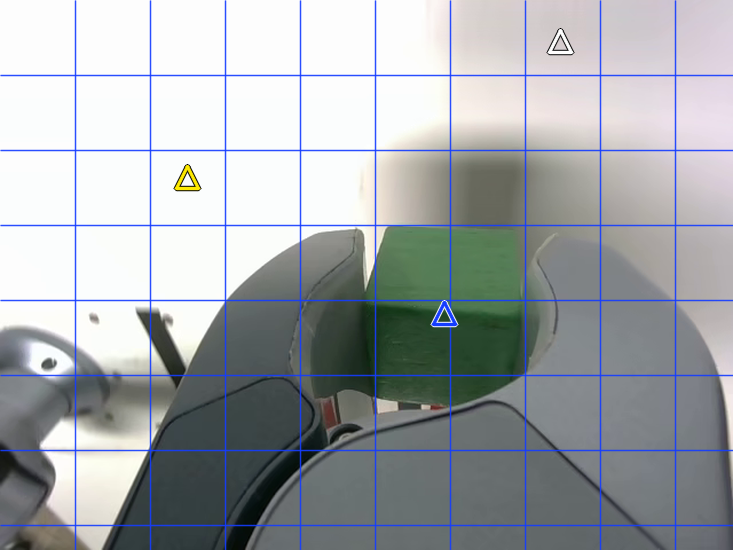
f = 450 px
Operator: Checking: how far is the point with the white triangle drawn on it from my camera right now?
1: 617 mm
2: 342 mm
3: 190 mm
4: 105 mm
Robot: 3
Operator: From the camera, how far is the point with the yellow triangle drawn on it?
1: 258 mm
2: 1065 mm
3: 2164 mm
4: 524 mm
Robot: 1
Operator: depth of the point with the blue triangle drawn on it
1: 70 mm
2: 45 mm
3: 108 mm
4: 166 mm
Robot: 3
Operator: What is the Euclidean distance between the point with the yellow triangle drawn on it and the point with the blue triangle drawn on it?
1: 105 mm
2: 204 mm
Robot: 2
